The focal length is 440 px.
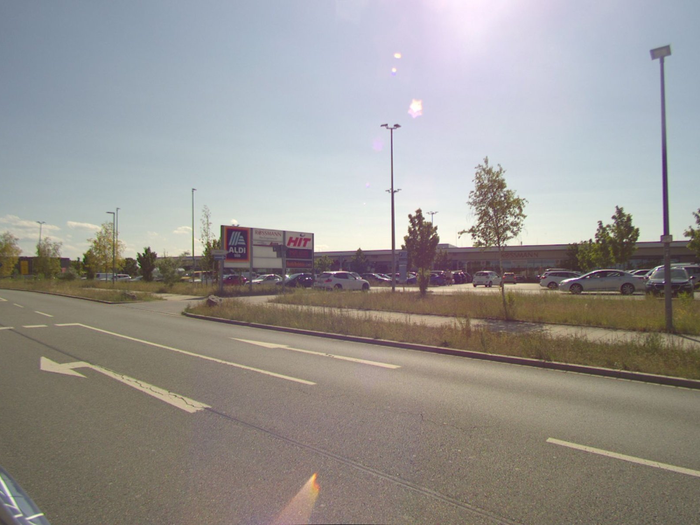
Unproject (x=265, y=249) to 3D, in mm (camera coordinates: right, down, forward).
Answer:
(-6116, -927, 31463)

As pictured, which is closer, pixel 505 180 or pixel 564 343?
pixel 564 343

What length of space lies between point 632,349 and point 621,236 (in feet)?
88.1

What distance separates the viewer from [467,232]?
628 inches

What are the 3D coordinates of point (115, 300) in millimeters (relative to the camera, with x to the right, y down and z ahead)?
(-12768, 2007, 23619)

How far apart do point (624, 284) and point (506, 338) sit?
2023 centimetres

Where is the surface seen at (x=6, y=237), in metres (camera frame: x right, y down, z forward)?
(-54.19, -3.78, 68.25)

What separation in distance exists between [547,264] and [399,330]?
74.6m

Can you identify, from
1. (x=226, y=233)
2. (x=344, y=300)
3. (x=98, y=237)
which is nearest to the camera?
(x=344, y=300)

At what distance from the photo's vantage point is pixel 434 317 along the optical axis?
1525 centimetres

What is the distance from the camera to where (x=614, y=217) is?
32150mm

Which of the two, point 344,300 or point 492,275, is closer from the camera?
point 344,300

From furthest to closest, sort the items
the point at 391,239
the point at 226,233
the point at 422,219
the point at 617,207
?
1. the point at 617,207
2. the point at 226,233
3. the point at 391,239
4. the point at 422,219

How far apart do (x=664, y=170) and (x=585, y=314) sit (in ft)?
14.4

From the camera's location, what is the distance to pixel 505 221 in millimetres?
15952

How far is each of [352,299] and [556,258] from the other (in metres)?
66.9

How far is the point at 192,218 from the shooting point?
156ft

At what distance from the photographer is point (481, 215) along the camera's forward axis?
16.0 meters

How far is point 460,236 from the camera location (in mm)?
15680

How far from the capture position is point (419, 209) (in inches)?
997

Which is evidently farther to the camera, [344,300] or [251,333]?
[344,300]

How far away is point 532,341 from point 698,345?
9.74 ft

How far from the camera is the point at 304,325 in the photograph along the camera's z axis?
1224 cm
